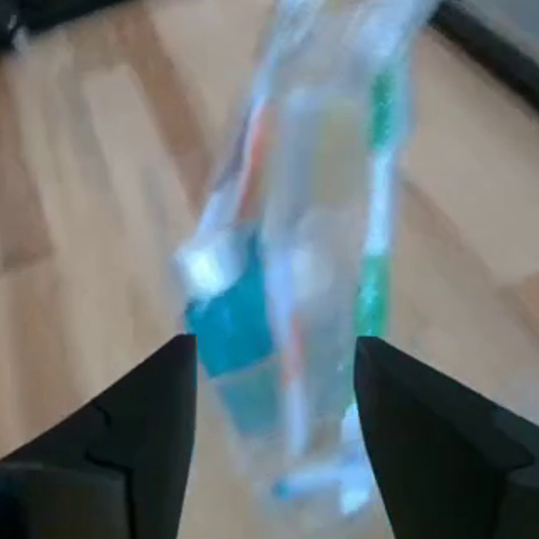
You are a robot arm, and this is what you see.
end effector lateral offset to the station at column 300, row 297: right by 16 millimeters
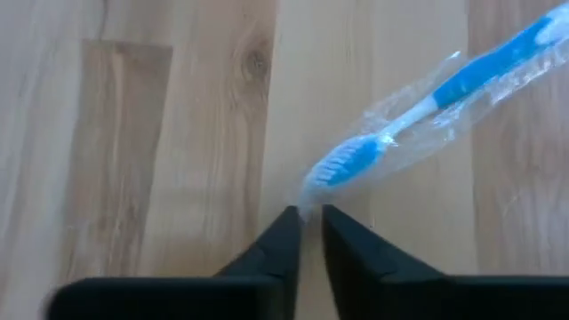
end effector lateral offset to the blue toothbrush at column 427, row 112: right by 51 millimeters
